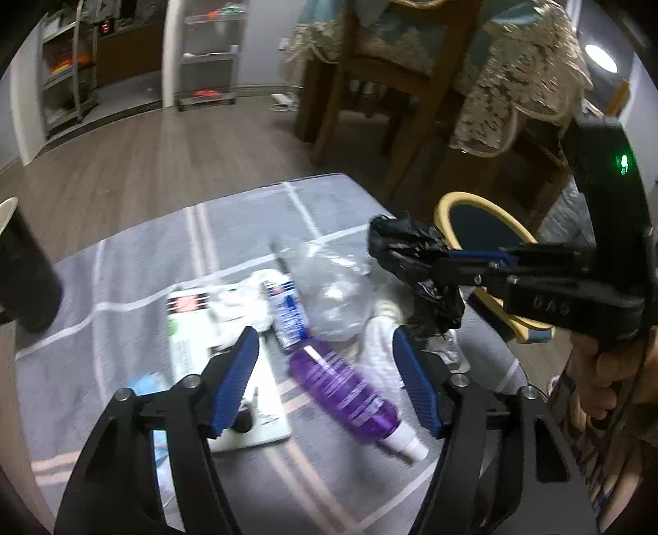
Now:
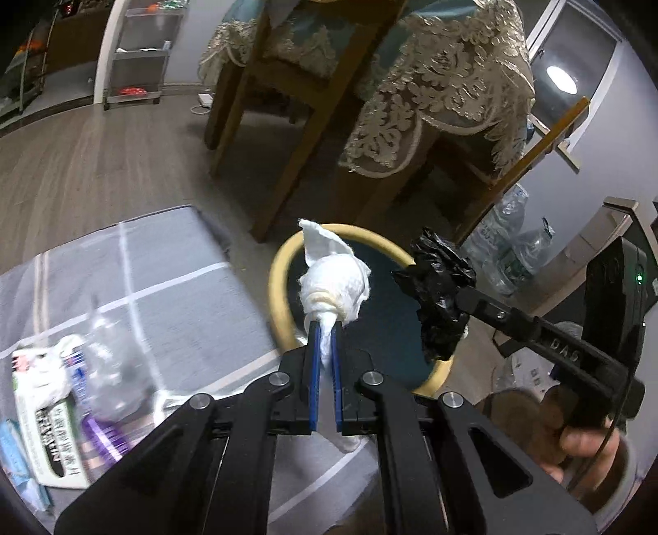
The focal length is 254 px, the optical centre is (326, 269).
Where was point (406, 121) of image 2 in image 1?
[505, 110]
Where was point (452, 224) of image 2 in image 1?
[527, 210]
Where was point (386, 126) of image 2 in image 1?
[489, 114]
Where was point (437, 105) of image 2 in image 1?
[526, 97]
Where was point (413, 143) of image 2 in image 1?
[512, 129]
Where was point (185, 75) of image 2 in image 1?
[256, 77]
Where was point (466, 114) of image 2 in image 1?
[548, 104]
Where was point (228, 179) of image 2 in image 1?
[329, 168]
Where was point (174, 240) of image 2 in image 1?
[344, 197]
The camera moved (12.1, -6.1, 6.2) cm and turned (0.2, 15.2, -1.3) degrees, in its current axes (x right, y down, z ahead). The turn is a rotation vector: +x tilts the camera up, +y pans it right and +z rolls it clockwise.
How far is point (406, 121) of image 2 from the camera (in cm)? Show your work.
In image 1: (505, 110)
Lens distortion: too large to triangulate
Depth by eye ≈ 32.4 cm
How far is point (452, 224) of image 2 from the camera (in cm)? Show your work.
In image 1: (527, 210)
Lens distortion: too large to triangulate
Depth by eye ≈ 138.5 cm
